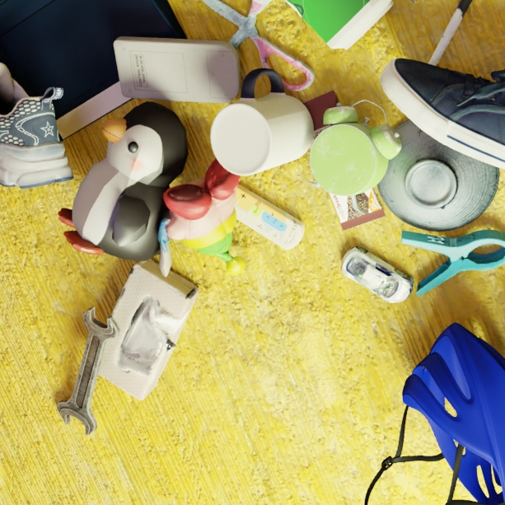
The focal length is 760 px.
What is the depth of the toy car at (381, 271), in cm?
89.2
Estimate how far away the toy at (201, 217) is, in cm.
89.3
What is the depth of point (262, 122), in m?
0.802
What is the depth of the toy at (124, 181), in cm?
91.6
